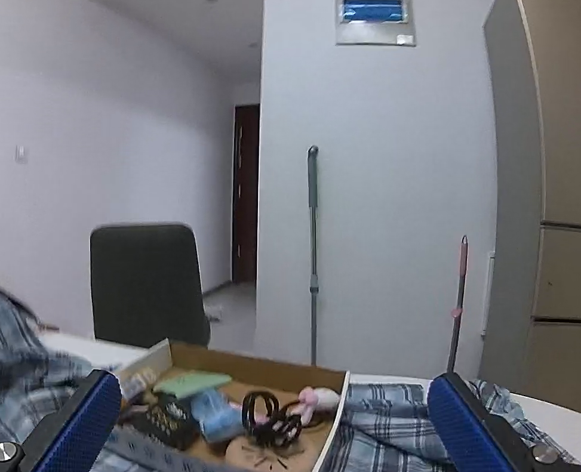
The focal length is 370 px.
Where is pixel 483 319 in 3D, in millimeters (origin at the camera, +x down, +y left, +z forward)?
(316, -774, 1294)

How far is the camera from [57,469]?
2.34 inches

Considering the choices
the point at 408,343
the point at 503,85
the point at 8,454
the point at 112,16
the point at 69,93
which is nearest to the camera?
the point at 8,454

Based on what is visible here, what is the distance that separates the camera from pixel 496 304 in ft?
3.839

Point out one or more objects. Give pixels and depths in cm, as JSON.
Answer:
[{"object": "pink toy", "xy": [321, 398], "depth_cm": 35.5}]

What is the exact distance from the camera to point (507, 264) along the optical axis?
1086mm

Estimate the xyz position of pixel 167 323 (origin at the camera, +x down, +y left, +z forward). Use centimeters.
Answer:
(29.0, 41.4, 116.3)

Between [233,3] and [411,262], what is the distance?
2.236m

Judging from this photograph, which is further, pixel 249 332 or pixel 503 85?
pixel 249 332

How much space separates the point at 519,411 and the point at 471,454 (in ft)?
1.153

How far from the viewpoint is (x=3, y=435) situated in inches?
9.57

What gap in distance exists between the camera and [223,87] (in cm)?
399.2

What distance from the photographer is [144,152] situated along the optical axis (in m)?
2.685

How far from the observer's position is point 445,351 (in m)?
1.340

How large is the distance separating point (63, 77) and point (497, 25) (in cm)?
222.9

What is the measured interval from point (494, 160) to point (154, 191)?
248.3 centimetres

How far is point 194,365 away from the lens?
445 mm

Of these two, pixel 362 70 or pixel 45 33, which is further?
pixel 45 33
